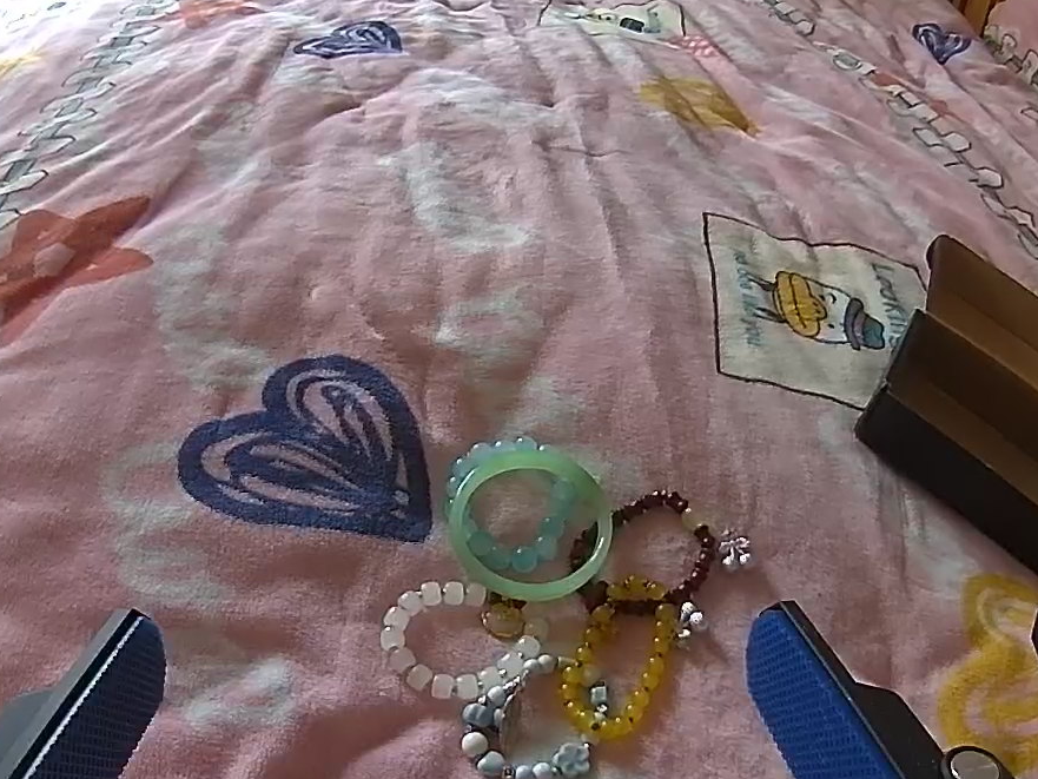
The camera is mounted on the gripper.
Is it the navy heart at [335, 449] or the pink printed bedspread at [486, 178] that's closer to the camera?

the navy heart

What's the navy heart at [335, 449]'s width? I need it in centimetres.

11.7 centimetres

